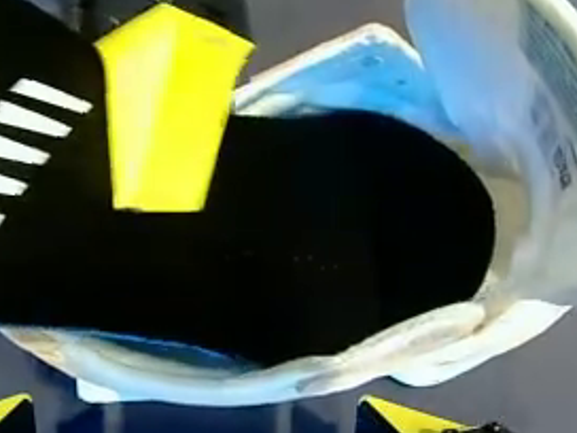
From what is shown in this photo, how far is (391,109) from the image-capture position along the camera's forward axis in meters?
0.14

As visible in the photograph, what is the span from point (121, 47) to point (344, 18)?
22.6cm

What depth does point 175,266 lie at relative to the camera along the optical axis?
0.291 feet

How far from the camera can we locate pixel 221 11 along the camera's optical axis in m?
0.08

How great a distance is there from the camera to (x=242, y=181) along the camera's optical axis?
0.356 ft

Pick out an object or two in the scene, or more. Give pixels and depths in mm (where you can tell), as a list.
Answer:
- insole (43, 175): 65 mm
- shoe (550, 126)

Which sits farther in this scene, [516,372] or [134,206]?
[516,372]

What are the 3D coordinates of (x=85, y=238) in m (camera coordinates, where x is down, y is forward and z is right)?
(0.004, 0.071, -0.035)

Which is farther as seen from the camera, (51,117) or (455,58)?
(455,58)

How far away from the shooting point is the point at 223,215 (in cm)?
10.2

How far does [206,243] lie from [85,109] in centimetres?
3.9

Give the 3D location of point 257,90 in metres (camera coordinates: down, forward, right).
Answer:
(-0.036, 0.125, -0.008)

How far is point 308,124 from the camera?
0.439 feet

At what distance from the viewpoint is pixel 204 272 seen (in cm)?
9.6

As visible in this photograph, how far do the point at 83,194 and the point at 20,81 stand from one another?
0.02 m

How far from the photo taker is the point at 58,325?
6.5 centimetres
